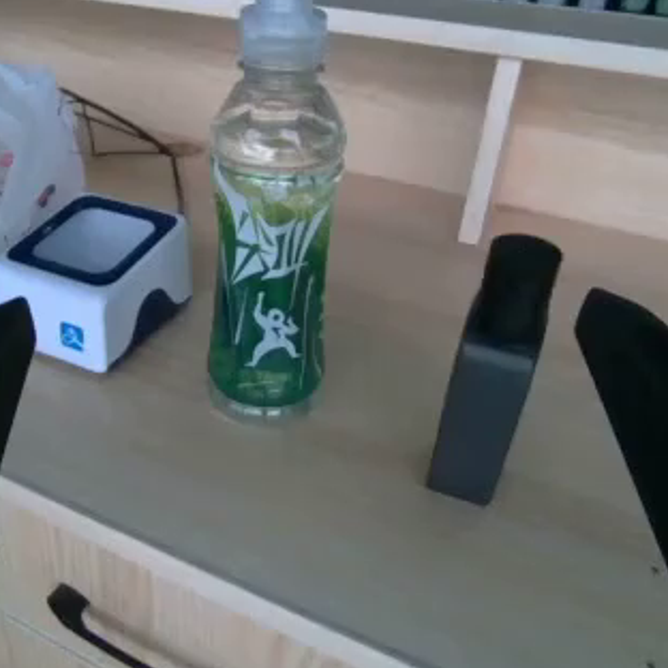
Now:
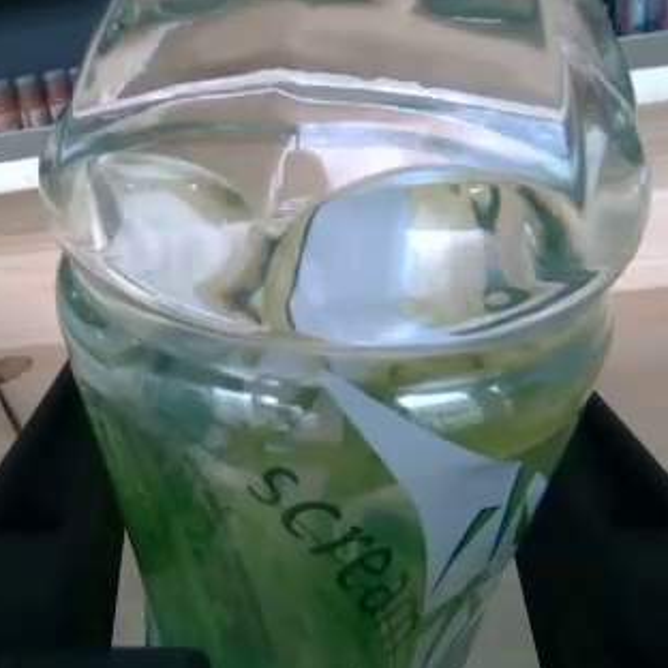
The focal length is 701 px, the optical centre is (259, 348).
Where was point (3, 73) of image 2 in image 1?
out of view
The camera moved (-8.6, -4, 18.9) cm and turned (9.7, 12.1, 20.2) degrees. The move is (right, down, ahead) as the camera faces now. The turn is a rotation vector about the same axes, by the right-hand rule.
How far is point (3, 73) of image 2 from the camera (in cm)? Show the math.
In image 1: out of view, so can't triangulate
Depth: about 192.4 cm
